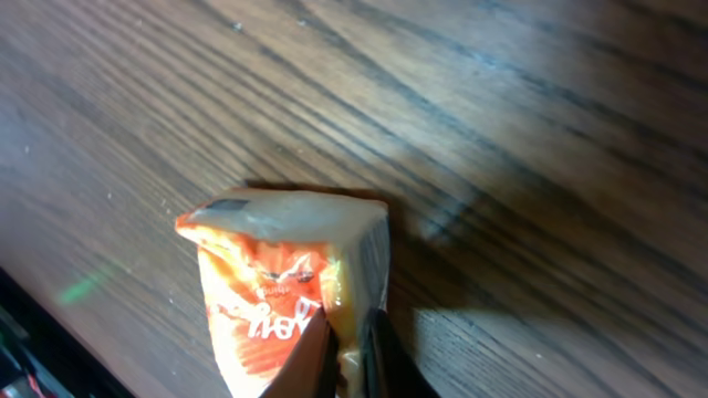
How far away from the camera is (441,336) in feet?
0.323

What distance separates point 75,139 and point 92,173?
0.016m

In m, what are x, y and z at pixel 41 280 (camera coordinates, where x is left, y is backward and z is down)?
(0.258, -0.297, 0.069)

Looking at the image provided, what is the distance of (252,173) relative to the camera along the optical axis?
4.26 inches

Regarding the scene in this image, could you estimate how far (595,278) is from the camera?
71 millimetres

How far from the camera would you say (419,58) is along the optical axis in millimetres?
70

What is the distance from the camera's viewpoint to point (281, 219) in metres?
0.089

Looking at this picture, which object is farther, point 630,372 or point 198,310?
point 198,310

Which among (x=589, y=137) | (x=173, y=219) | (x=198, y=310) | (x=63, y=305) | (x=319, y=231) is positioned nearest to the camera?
(x=589, y=137)

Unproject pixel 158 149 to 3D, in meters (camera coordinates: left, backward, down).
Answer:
(0.069, -0.128, -0.017)

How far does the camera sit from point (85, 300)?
10.12 inches

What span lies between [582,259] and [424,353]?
0.176 ft

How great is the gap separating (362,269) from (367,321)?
0.013 m

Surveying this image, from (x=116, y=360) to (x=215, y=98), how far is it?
28.9 cm

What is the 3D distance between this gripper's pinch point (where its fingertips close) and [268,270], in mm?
28

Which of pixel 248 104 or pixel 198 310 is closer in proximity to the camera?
pixel 248 104

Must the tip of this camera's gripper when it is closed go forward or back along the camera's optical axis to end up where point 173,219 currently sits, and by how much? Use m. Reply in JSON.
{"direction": "forward", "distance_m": 0.049}

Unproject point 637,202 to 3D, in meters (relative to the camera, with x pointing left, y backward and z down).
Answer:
(-0.050, -0.062, 0.001)

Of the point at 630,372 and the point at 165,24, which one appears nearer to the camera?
the point at 630,372

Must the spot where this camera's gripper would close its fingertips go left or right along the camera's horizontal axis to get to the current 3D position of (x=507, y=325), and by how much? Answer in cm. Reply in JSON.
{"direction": "right", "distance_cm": 3.8}

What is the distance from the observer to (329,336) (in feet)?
0.257

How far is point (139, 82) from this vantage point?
117 millimetres

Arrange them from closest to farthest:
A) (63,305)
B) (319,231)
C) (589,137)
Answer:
1. (589,137)
2. (319,231)
3. (63,305)

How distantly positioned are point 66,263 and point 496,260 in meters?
0.281

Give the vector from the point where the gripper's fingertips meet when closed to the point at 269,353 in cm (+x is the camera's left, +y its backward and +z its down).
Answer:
(2.2, -0.1, 0.7)

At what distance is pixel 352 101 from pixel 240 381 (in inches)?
3.33

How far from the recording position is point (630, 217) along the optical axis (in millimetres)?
63
